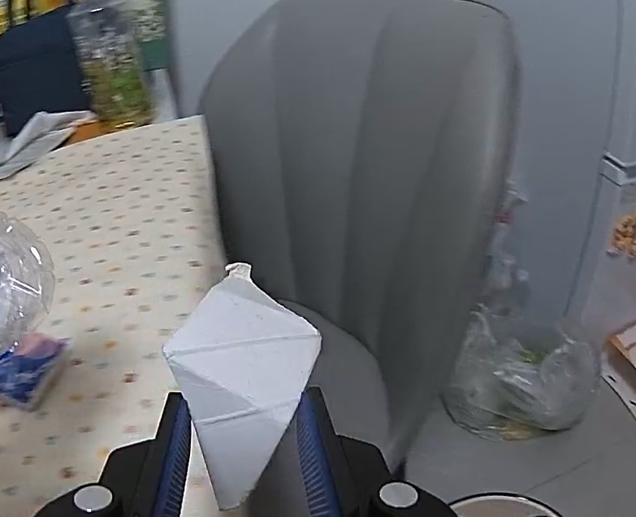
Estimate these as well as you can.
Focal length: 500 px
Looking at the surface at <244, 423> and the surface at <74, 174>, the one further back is the surface at <74, 174>.
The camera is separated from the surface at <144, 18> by 87.2 centimetres.
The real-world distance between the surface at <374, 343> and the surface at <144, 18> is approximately 75.3 centimetres.
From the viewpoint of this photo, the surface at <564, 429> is 101.3 centimetres away.
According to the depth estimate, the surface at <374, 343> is 67.9 centimetres from the camera.
